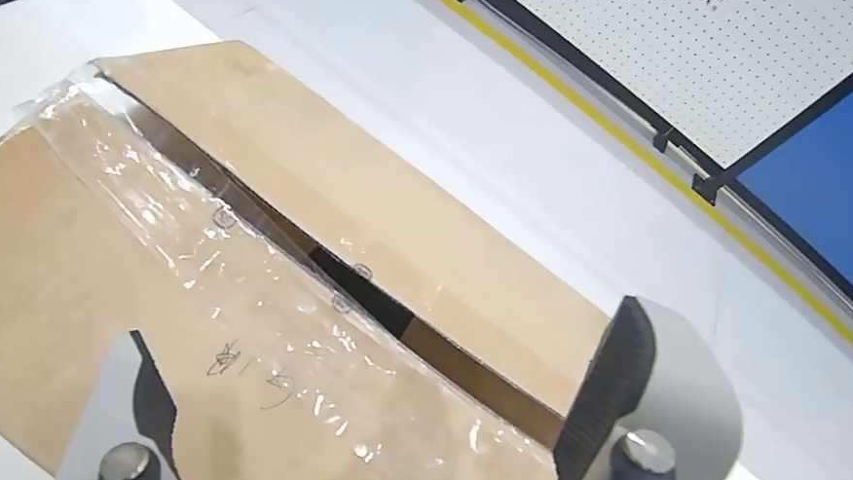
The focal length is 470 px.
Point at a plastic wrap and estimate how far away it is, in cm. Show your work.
Position in the image: (306, 357)
Edge pixels: (225, 400), (331, 281)
Apparent span = sqrt((331 - 225)^2 + (400 - 281)^2) = 159 px
True span ≈ 6.5 cm
Depth = focal length * true span / apparent span = 470 * 6.5 / 159 = 19.2 cm
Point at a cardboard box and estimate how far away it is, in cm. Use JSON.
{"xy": [340, 471], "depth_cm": 19.0}
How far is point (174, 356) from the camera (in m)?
0.187
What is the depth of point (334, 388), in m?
0.201
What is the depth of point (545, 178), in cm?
167.7
